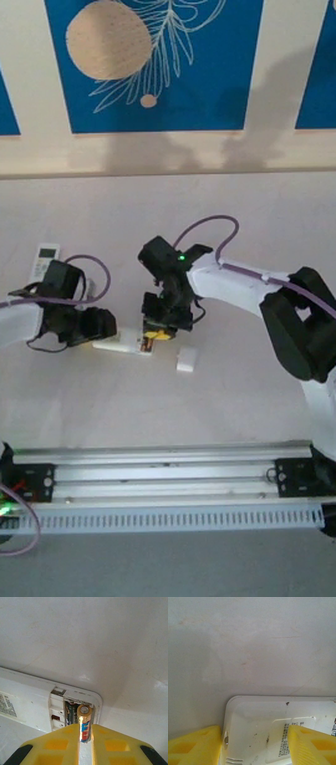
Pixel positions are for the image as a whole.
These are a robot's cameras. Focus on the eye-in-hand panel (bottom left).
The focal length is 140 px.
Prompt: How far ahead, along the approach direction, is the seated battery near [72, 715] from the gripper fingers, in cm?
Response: About 1.2 centimeters, forward only.

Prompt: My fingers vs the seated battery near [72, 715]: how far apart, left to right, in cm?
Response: Just about 1.1 centimeters to the left.

